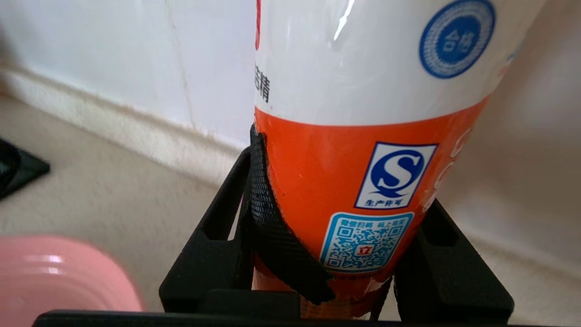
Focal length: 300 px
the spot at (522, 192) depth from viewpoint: 6.0 in.
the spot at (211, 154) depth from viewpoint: 10.8 in.
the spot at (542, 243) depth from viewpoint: 6.3 in.
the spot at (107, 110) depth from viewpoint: 12.4 in.
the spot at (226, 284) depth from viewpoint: 2.7 in.
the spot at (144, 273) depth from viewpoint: 9.2 in.
